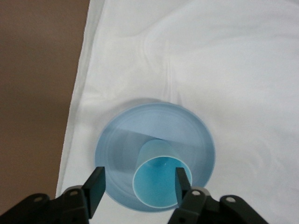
Query: How far ahead, along the approach direction, is the cup near column 158, row 180 from the gripper fingers (centimeters)?
Result: 10.6cm
Query: Does the ray from the fingers go within 2.9cm of the cup near column 158, row 180? (Y/N)
Result: N
